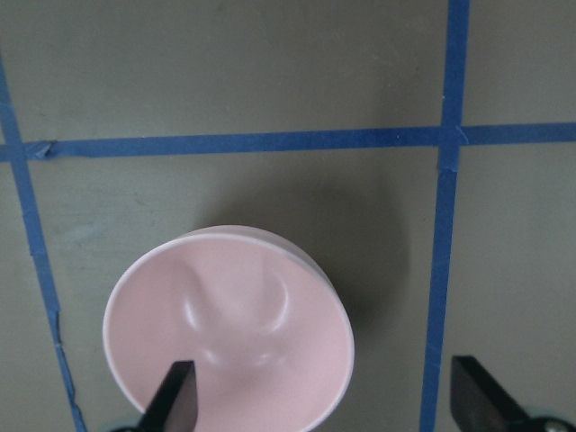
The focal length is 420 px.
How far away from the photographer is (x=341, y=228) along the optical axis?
22.9 cm

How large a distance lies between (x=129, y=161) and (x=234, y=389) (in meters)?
0.140

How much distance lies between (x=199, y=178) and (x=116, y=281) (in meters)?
0.085

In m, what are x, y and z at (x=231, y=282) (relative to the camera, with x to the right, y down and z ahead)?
(-0.033, 0.037, 0.238)

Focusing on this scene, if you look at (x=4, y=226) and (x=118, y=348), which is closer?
(x=118, y=348)

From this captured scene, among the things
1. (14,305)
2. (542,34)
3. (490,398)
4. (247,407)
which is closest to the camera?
(490,398)

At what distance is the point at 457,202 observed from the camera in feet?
0.720

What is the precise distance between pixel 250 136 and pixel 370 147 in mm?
62

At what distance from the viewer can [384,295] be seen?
24.0 centimetres

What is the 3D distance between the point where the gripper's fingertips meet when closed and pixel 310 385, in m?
0.067

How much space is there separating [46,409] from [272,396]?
0.171 meters

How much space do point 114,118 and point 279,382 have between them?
0.169 metres

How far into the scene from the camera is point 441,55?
198 mm

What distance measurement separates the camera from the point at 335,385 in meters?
0.202

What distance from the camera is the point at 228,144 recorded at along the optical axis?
0.218 metres

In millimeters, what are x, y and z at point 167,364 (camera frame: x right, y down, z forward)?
(-67, 80, 229)

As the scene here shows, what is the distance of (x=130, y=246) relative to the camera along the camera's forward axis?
9.53 inches

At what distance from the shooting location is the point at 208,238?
17.9cm

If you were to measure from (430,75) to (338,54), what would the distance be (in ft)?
0.148

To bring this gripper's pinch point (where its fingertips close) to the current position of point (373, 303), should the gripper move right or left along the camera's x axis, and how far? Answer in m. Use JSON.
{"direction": "right", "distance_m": 0.037}

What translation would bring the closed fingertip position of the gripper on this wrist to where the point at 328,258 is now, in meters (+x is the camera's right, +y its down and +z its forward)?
(0.010, -0.035, 0.075)

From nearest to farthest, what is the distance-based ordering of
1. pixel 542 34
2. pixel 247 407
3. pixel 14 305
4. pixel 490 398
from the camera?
pixel 490 398, pixel 542 34, pixel 247 407, pixel 14 305

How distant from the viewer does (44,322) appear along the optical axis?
0.864 feet

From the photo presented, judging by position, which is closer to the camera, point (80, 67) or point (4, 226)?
point (80, 67)

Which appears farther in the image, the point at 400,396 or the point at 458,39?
the point at 400,396

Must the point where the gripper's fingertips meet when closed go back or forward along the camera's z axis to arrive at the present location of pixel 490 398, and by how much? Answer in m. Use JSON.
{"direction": "back", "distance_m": 0.043}

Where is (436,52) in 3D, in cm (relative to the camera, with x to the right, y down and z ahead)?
(7.0, -7.8, 19.7)
